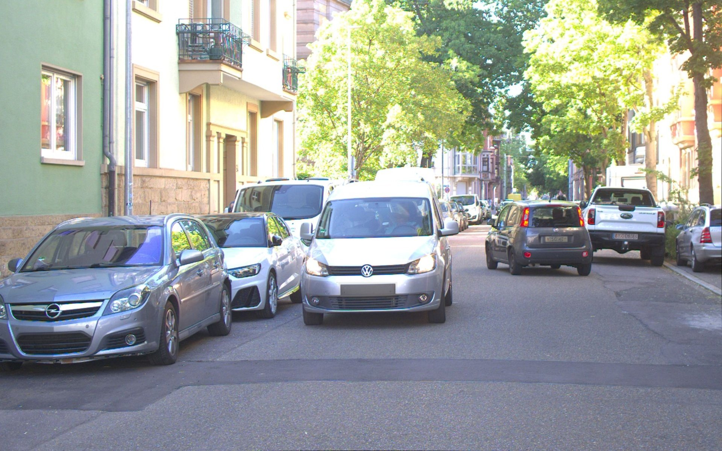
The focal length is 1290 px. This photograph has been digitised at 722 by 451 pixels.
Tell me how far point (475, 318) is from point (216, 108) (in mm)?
16119

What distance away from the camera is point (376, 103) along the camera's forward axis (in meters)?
61.8

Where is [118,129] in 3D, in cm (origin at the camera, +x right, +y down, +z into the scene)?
(-447, -168, 2398)

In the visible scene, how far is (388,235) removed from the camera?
58.8 ft

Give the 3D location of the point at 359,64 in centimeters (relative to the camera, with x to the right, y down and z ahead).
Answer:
(3, -724, 5999)

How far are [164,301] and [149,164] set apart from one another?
15298 mm

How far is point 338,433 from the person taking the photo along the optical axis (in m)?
8.51

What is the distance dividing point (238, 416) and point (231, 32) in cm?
2071

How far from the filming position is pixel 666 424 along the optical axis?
8952 millimetres

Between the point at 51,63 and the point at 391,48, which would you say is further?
the point at 391,48

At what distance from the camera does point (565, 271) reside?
26739 millimetres

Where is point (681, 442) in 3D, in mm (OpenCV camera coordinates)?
(2076, 1416, 8269)

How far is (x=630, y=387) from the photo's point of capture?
416 inches

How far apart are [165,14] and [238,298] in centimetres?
1309

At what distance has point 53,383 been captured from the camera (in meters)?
11.3

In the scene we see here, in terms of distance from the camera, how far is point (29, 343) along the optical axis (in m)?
11.4

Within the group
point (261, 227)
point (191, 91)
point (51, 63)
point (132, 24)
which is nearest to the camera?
point (261, 227)

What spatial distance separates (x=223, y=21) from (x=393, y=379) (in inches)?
852

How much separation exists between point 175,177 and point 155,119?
1.32 meters

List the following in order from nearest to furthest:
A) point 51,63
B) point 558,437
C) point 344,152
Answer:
point 558,437, point 51,63, point 344,152

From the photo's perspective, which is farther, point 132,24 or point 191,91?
point 191,91

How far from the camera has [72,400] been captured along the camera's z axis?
10.2 m

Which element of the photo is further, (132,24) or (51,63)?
(132,24)
